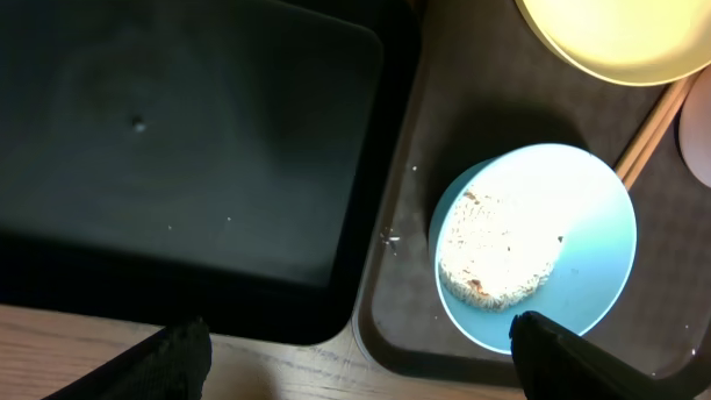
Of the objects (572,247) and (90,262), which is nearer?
(90,262)

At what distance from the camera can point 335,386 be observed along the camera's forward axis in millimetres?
259

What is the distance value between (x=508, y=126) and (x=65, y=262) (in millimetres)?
275

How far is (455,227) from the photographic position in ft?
0.75

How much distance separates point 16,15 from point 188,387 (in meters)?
0.21

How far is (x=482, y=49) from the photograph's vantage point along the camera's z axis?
0.23m

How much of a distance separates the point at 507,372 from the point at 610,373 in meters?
0.24

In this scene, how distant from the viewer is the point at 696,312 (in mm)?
288

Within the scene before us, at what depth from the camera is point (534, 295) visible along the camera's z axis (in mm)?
252

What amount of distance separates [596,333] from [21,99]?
15.54 inches

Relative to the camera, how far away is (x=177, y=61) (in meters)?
0.20

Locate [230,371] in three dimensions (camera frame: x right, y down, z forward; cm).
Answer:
(-8.1, 11.2, 24.6)

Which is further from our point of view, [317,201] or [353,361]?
[353,361]

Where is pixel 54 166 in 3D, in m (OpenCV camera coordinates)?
(-0.164, -0.018, 0.204)

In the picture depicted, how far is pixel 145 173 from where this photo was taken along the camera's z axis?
212mm

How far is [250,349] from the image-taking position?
24.4 cm

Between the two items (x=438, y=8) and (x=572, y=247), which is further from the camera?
(x=572, y=247)

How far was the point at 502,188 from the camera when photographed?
0.770 feet

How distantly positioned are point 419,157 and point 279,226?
0.10 meters

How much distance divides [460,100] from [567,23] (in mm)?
81

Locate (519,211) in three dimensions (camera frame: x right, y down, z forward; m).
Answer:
(0.105, 0.007, 0.240)
